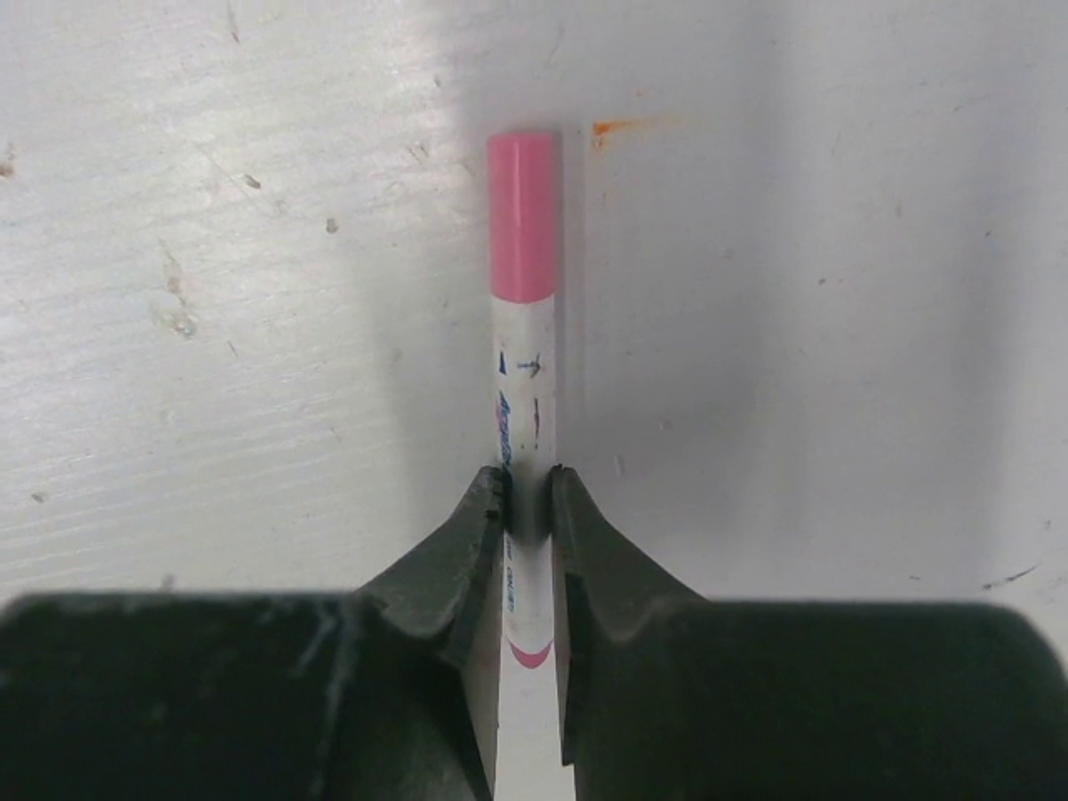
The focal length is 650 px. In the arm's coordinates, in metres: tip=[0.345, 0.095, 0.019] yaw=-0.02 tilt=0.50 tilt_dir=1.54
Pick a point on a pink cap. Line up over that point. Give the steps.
Pink cap: pixel (524, 201)
Where the gripper would land: (530, 482)
Offset right in the picture: about -0.001 m
Offset up in the picture: about 0.062 m
Picture right, in the arm's axes = (cos(yaw), sin(yaw)) = (cos(-0.02), sin(-0.02)) = (1.000, -0.020)
Picture up, in the arm's axes = (-sin(yaw), cos(yaw)) = (0.020, 1.000)
Move = offset right * picture right + offset up * picture up = -0.001 * (1.000, -0.020) + 0.062 * (0.020, 1.000) = (0.000, 0.062) m
New position = tip + move = (0.345, 0.095) + (0.000, 0.062) = (0.345, 0.157) m
Length of the move = sqrt(0.000^2 + 0.062^2) = 0.062 m
Already lined up (within 0.02 m)? 0.062 >= 0.02, so no
